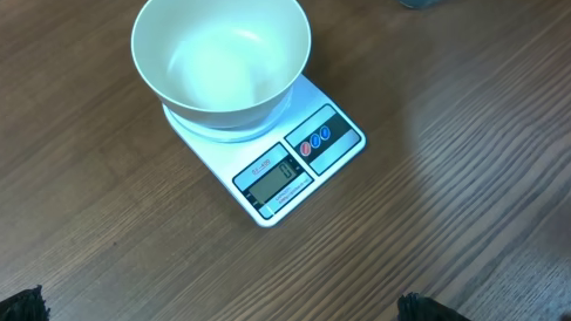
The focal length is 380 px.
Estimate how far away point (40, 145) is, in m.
0.431
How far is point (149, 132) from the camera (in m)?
0.434
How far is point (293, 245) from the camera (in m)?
0.386
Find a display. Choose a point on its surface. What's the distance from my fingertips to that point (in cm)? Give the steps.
Where the fingertips would meet: at (228, 312), depth ≈ 9.5 cm
Display: at (281, 175), depth ≈ 39.2 cm
Ahead = object depth − fingertip depth = 39.2 − 9.5 = 29.7 cm
Right of the fingertips ≈ 5.2 cm
Down from the fingertips ≈ -3.7 cm
Total distance = √(ahead² + right² + down²) = √(29.7² + 5.2² + (-3.7)²) = 30.4 cm
